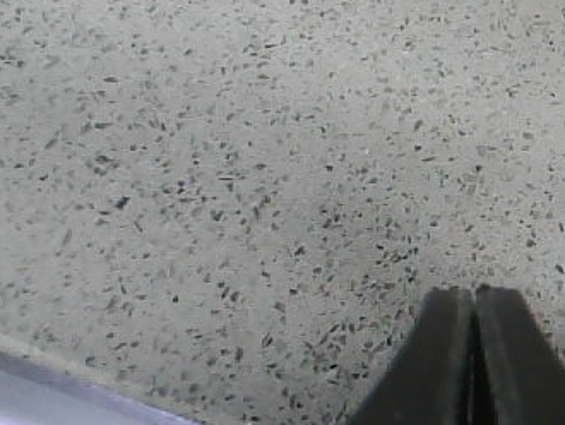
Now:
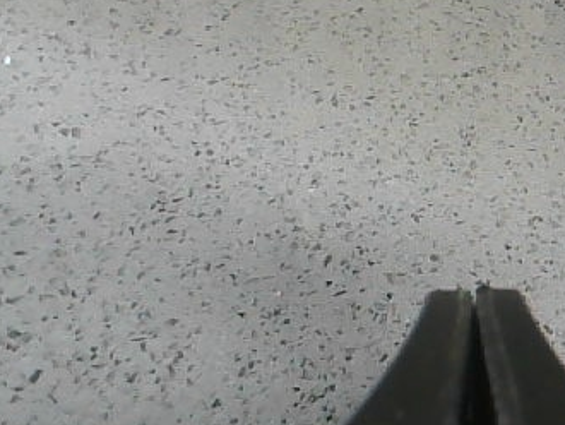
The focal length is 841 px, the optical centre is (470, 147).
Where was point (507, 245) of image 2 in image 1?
out of view
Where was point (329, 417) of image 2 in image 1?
[411, 279]
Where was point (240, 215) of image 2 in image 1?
[332, 69]
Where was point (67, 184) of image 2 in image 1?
[160, 17]
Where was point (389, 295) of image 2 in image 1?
[478, 167]
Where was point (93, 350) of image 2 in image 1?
[180, 185]
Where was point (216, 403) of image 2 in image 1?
[299, 252]
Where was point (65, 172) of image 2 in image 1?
[158, 4]
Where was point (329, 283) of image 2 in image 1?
[418, 148]
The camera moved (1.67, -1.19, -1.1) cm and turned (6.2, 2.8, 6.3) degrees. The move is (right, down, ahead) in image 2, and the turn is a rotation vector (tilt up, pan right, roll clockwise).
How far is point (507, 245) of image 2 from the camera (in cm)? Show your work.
In image 1: out of view, so can't triangulate
Depth: about 26.4 cm
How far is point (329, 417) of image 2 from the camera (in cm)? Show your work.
In image 1: (411, 279)
Lens distortion: small
With the camera's turn undone = (411, 279) rotated by (-6.2, -2.8, -6.3) degrees = (388, 383)
Disparity in x = 388 - 329 = 59 px
Pixels from centre = 388 - 470 = -82 px
Depth = (focal length * move right - pixels from centre * move ahead) / disparity = (841 * 1.67 - (-82) * (-1.1)) / 59 = (1404.47 - 90.2) / 59 = 1314.27 / 59 = 22.3 cm
